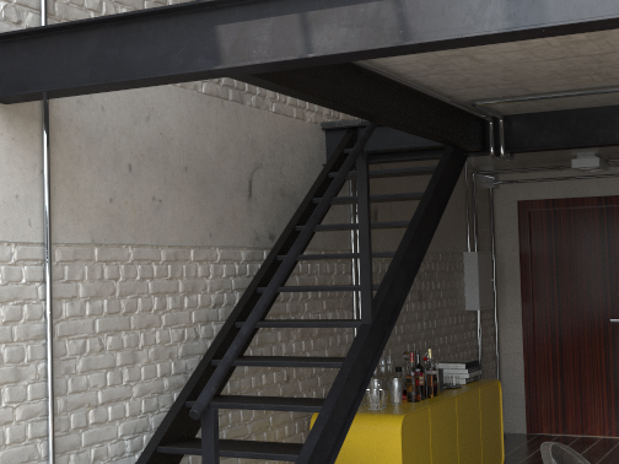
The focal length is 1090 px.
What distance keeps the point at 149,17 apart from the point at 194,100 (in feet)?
5.58

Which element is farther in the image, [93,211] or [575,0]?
[93,211]

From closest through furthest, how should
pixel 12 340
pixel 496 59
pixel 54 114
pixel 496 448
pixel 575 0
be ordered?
pixel 575 0
pixel 12 340
pixel 54 114
pixel 496 59
pixel 496 448

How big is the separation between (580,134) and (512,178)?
4.34 metres

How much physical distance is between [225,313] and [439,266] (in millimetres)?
3703

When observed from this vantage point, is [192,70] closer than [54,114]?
Yes

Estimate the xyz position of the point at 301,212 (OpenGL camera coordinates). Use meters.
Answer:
(-0.05, 0.11, -6.07)

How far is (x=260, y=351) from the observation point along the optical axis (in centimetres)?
602

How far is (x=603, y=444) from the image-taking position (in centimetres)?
982

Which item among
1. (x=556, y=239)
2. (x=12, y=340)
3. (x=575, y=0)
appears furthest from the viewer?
(x=556, y=239)

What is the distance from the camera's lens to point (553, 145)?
6392mm

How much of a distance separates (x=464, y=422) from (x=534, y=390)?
11.4ft

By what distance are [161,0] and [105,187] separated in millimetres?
1066

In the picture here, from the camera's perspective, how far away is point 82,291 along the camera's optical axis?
14.8 feet

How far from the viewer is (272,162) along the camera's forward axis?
6.24m

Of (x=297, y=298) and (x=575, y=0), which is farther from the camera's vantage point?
(x=297, y=298)

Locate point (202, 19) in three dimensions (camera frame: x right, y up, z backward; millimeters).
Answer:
(-365, 724, -3665)

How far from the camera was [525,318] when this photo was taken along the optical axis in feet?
34.7

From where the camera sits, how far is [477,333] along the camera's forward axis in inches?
393

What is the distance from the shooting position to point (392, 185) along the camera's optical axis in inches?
318

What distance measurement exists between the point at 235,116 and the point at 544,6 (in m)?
2.85

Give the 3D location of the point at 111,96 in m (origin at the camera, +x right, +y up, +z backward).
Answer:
(-0.88, 0.60, -4.76)

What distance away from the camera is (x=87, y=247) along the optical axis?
15.0ft
